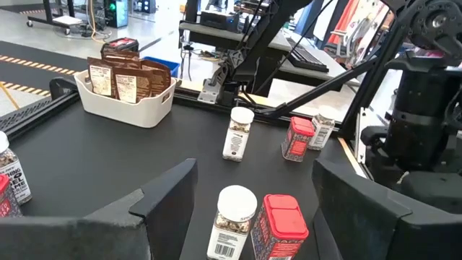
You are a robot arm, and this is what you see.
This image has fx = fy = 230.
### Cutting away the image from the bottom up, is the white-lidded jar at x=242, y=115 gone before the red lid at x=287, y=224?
no

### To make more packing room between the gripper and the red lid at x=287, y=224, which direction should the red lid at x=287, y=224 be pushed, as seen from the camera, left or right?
right

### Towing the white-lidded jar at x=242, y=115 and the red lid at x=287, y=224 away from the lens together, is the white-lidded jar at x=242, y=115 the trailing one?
no

